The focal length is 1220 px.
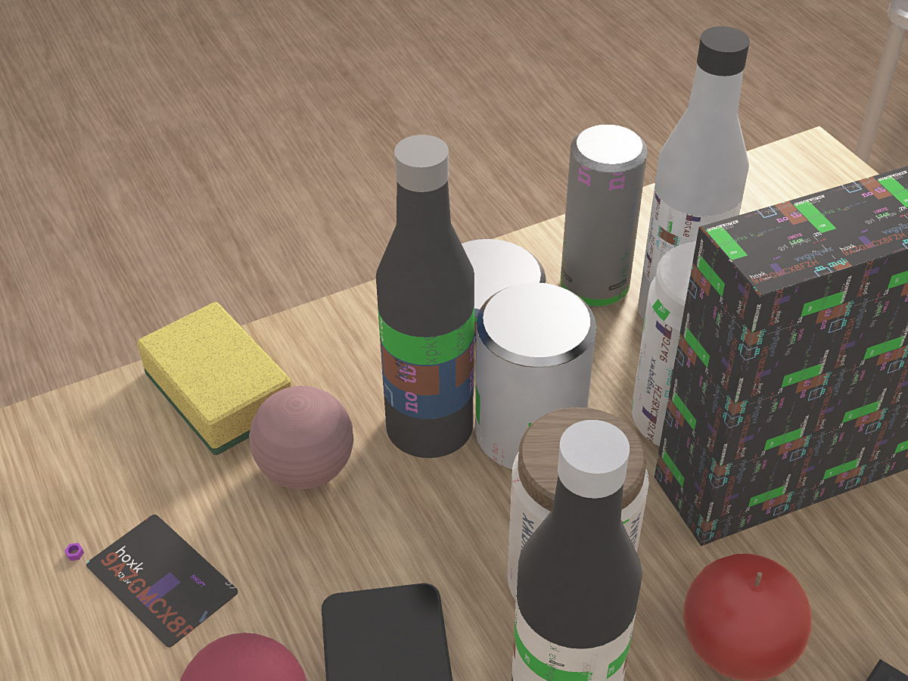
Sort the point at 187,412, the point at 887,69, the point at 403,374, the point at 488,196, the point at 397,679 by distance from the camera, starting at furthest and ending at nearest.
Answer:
the point at 488,196 > the point at 887,69 > the point at 187,412 > the point at 403,374 > the point at 397,679

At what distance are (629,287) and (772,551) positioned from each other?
0.24 m

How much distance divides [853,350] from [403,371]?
267 millimetres

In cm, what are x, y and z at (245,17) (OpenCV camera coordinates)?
(-49.2, -76.3, 287.5)

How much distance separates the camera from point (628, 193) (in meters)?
0.84

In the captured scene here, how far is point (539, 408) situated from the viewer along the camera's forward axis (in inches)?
29.77

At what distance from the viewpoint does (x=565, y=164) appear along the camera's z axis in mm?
2468

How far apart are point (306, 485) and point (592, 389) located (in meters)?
0.22

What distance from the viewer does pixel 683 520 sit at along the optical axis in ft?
2.55

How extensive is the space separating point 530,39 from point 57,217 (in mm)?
1135

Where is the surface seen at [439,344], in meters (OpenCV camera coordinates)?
(-0.009, 0.003, 0.741)

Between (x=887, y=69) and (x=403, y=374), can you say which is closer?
(x=403, y=374)

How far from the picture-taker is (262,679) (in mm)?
628

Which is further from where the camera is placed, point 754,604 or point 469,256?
point 469,256

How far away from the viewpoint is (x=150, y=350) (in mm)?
841

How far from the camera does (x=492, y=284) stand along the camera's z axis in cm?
88.5

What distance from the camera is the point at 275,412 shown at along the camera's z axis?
761 mm
